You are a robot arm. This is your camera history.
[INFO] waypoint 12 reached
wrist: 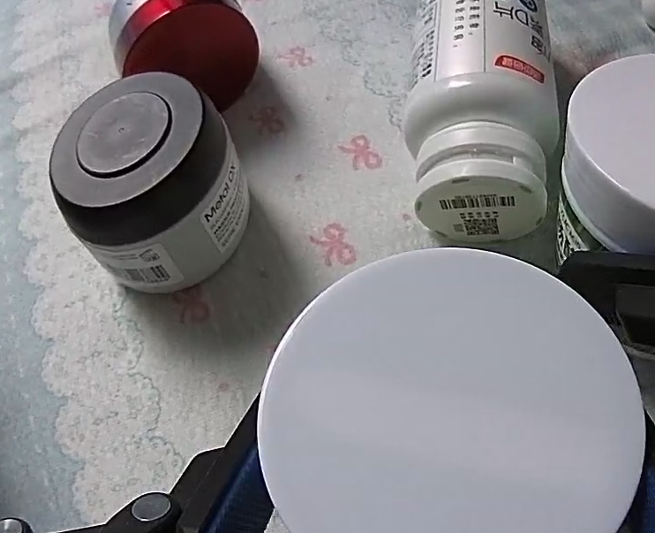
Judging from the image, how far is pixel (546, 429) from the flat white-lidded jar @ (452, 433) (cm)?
1.6 cm
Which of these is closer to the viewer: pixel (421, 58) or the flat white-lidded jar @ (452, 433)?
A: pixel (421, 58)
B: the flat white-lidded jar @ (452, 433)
B
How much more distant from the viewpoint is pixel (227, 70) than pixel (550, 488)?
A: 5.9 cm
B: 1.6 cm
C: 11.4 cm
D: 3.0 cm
C
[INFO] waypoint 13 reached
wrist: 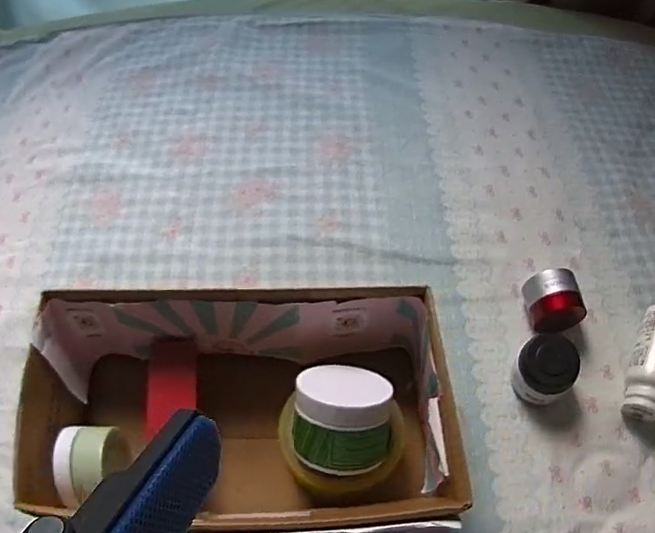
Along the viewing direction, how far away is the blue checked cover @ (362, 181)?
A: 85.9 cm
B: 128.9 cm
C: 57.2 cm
C
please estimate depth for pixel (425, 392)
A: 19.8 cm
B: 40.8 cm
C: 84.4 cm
B
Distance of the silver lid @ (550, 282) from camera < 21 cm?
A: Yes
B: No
B
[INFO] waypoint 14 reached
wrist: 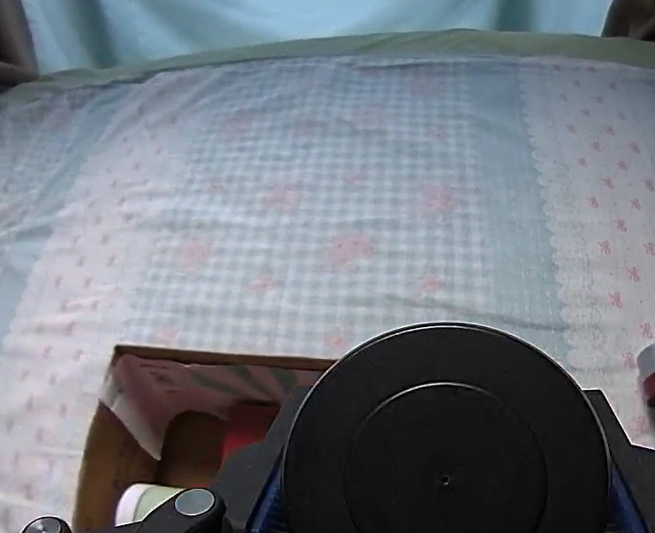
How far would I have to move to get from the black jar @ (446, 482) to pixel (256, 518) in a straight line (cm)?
3.0 cm
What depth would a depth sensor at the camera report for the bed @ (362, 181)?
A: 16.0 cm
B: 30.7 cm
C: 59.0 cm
C
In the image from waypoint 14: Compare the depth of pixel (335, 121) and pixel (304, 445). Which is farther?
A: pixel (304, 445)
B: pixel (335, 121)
B
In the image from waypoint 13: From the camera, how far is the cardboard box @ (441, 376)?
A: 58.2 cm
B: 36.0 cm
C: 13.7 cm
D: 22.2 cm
B
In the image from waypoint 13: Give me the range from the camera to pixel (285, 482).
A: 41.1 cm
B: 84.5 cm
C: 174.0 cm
A
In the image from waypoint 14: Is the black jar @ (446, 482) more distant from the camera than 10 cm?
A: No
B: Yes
A
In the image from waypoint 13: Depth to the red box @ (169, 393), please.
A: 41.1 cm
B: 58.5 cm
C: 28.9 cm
A
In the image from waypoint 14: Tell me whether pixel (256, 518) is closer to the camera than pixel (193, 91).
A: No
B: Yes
B
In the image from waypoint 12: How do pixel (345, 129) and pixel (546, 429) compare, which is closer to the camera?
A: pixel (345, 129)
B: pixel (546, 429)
B
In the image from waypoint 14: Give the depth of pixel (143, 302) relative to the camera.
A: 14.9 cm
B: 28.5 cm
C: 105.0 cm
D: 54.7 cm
D
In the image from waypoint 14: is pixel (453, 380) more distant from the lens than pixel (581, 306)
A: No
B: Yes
A
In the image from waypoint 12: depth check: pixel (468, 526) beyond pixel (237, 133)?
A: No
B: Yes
A
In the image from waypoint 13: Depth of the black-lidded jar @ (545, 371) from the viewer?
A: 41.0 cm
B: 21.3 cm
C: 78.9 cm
A
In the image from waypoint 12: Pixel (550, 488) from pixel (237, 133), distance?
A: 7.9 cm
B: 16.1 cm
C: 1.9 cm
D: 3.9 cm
B
